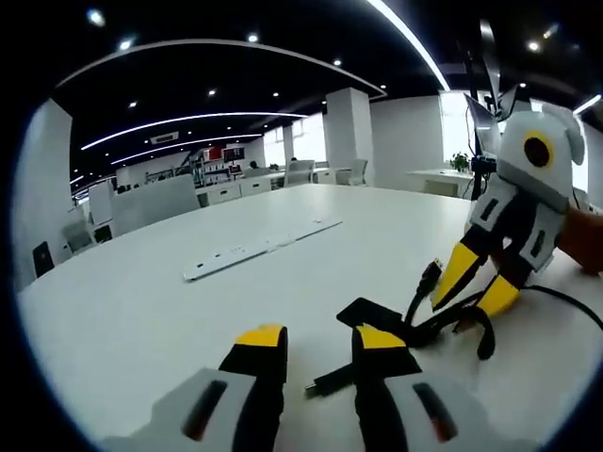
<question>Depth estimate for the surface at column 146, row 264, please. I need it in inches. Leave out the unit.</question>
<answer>10.4</answer>
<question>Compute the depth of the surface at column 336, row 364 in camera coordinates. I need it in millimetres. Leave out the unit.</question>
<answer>110</answer>
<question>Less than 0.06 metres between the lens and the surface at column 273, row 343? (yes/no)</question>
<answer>no</answer>
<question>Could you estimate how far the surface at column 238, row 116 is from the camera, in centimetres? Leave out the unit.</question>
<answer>482.2</answer>
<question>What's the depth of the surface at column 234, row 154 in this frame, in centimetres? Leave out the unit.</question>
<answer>469.4</answer>
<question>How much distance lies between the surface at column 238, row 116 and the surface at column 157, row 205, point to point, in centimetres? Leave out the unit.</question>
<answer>550.5</answer>
